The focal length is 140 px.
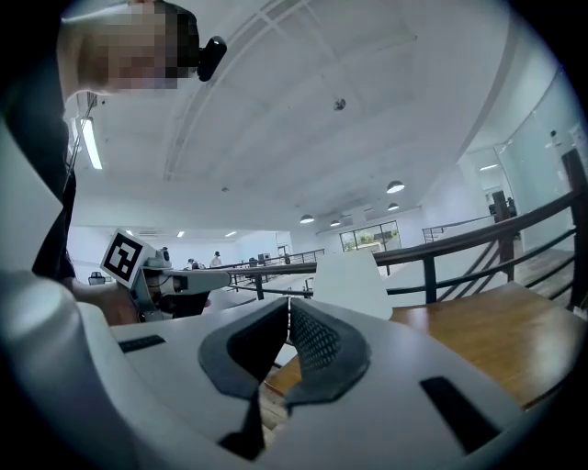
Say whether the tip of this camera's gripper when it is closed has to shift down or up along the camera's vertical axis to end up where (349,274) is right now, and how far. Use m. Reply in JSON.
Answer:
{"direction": "down", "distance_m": 0.047}

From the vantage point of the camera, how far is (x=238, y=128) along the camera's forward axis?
7.612 feet

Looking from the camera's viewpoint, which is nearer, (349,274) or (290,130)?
(349,274)

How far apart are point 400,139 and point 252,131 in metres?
3.890

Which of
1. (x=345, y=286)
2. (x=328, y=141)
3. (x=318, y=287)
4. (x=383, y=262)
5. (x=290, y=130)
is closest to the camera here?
(x=345, y=286)

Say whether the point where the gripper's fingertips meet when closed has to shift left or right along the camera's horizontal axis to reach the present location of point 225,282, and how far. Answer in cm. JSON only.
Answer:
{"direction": "left", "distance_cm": 9.7}

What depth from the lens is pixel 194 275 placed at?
16.7cm

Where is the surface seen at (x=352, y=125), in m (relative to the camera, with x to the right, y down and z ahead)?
(1.374, -2.497, 2.601)

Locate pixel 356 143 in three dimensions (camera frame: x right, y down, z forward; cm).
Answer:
(168.6, -239.1, 316.1)

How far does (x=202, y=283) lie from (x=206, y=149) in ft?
11.694

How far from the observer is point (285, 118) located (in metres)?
2.328

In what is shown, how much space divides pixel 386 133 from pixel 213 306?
485.0cm

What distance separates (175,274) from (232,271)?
5.767 feet

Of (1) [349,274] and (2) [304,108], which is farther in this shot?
(2) [304,108]

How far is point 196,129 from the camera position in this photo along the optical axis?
197.2 cm

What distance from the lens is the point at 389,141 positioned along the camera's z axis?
3005 millimetres

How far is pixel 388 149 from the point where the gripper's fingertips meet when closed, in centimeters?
492.8

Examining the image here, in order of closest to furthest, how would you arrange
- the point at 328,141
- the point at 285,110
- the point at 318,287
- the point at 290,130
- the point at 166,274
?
the point at 166,274
the point at 318,287
the point at 285,110
the point at 290,130
the point at 328,141

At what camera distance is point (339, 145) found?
10.586ft

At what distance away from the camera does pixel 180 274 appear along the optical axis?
0.515ft

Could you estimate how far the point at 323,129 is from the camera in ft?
8.909

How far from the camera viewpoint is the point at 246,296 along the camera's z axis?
1.325 meters

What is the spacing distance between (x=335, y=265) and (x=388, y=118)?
4.001 meters

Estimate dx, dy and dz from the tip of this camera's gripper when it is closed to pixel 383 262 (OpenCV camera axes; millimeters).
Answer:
(537, 126, 613)

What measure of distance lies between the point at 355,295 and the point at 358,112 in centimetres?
359.4

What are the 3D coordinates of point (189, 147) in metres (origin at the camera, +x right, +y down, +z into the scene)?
(-2.231, -1.842, 2.294)

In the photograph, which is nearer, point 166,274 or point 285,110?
point 166,274
